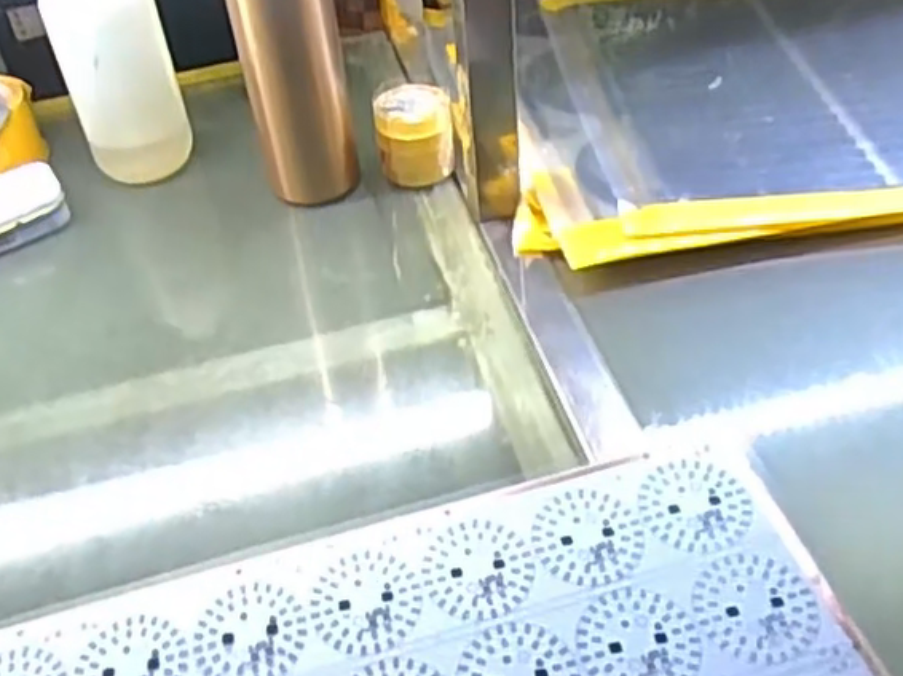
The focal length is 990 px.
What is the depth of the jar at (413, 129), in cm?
68.3
